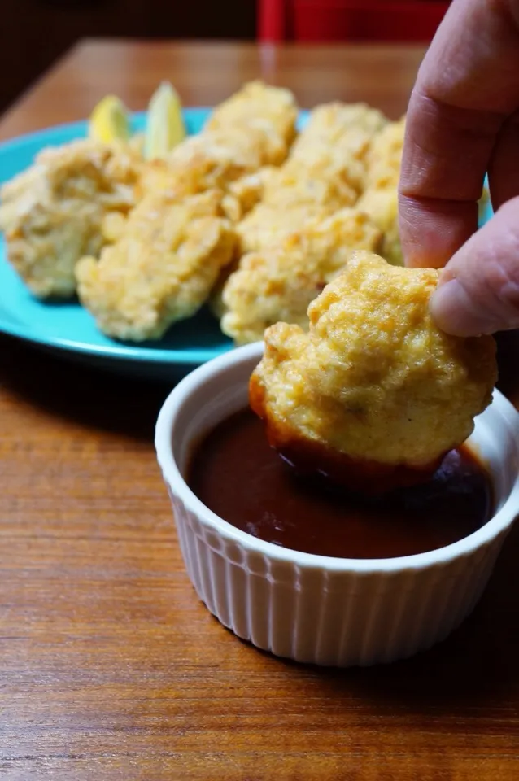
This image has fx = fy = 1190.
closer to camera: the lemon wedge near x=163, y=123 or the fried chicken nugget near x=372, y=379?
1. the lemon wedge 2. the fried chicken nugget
2. the fried chicken nugget
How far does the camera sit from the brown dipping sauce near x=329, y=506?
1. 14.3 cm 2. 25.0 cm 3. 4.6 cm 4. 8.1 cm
2. 25.0 cm
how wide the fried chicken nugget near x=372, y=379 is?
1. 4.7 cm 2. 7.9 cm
1. 4.7 cm
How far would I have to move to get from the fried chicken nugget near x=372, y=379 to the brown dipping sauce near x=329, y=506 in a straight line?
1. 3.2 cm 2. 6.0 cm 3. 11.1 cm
1. 3.2 cm
